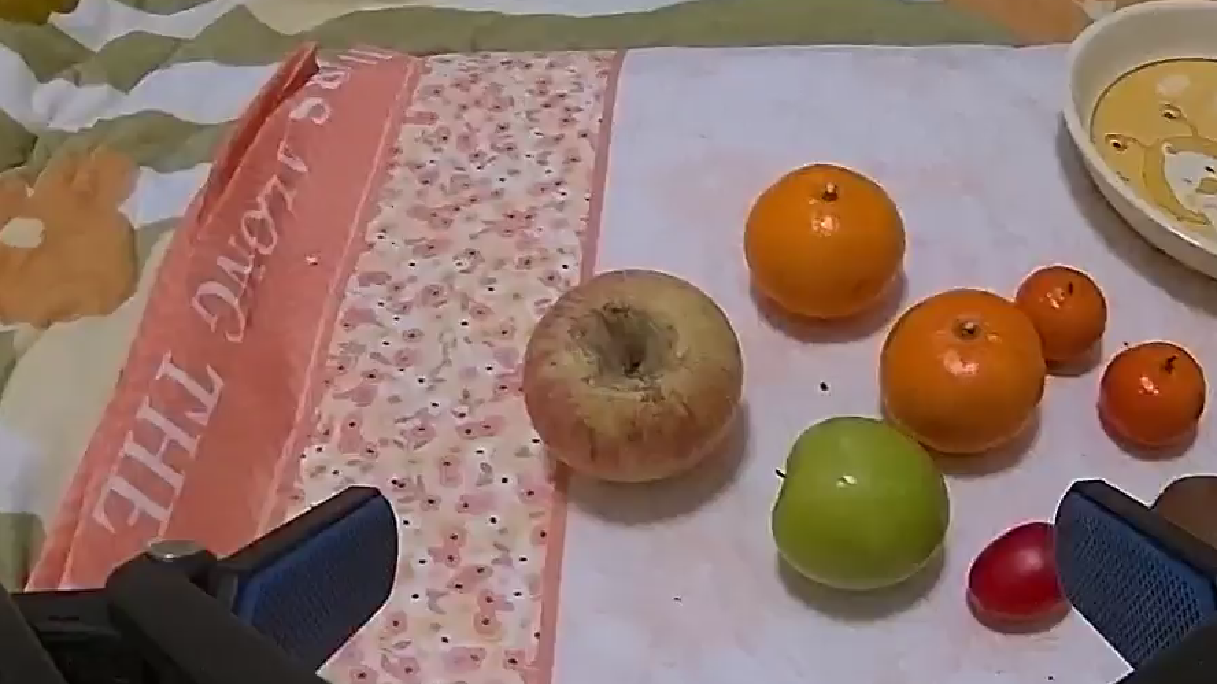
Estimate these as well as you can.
1. Would the large yellow-red apple near 632,365 go between two walls 3.4 cm apart?
No.
2. Does the green apple near 861,513 fit in 8 cm of space side to side?
Yes.
3. Which is farther away in this picture, the green apple near 861,513 or the cream bowl near 1135,37? Reply in plain English.
the cream bowl
